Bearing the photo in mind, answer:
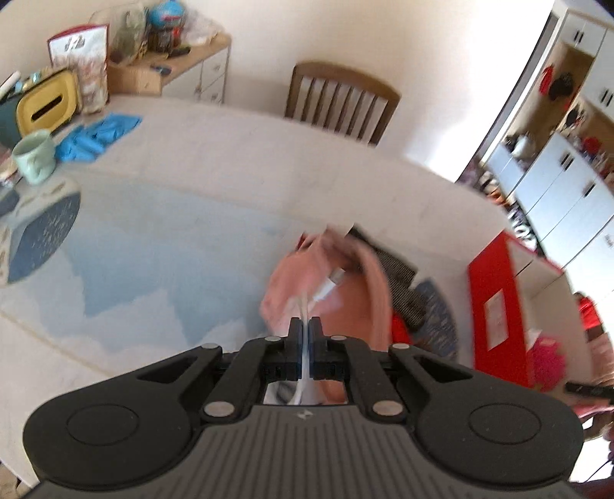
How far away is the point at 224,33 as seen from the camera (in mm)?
935

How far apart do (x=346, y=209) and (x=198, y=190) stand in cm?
24.6

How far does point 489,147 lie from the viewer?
2.600m

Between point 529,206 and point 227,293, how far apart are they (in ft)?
9.190

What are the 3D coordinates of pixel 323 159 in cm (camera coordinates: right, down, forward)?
(3.8, -19.6, 55.7)

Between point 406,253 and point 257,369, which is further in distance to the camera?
point 406,253

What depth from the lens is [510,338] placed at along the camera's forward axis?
284mm

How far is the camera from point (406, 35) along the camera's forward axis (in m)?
0.884

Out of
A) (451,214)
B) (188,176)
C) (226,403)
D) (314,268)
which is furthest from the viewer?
(451,214)

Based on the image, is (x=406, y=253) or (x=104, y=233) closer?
(x=104, y=233)

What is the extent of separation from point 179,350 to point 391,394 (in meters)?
0.278

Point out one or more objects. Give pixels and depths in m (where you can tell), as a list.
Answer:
- green mug (35, 156)
- yellow tissue box (46, 106)
- blue plate (42, 234)
- wooden chair (342, 100): 1.106 m
- white cable (324, 290)

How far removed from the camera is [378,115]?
1116mm

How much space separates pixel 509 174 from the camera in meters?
2.323

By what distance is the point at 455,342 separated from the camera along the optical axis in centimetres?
37.1

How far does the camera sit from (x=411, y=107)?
3.778ft

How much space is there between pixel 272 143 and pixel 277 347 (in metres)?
0.523

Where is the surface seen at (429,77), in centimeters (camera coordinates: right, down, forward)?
(56.2, -80.2, 101.6)
